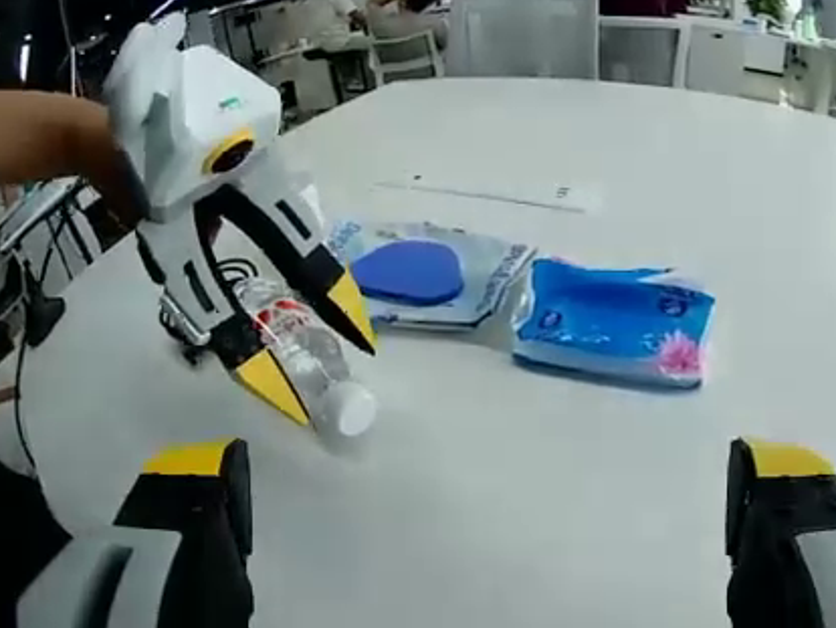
object width the blue packet: 7.9 centimetres
less depth (the blue packet vs the white power strip): the blue packet
range the white power strip at (x=483, y=190) to the blue packet at (x=614, y=318): 28.3 centimetres
